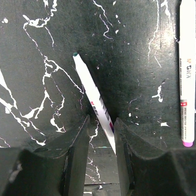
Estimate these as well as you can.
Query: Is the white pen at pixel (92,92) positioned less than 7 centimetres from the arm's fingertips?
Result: Yep
